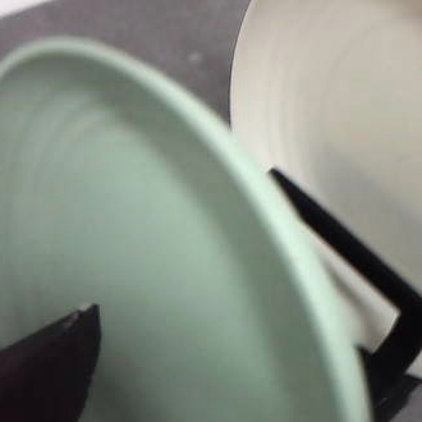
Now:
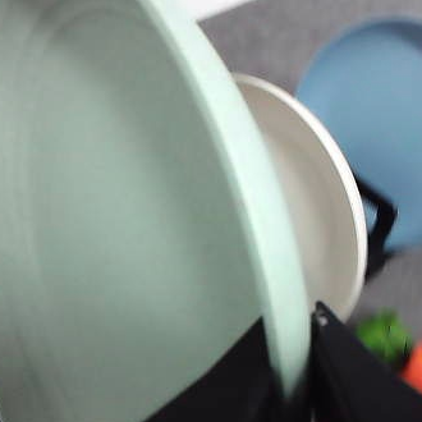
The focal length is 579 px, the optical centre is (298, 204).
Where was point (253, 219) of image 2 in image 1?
moved
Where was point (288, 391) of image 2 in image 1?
on the gripper
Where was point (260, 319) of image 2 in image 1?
on the gripper
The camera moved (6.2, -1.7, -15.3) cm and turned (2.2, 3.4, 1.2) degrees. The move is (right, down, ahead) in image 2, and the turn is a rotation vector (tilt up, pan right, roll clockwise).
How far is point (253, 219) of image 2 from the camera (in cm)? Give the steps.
Same point in image 1: it moved, so can't triangulate
Depth by eye ≈ 9.7 cm
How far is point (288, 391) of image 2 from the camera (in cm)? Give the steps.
Same point in image 1: it moves with the camera, so can't triangulate
Depth by eye ≈ 10.2 cm
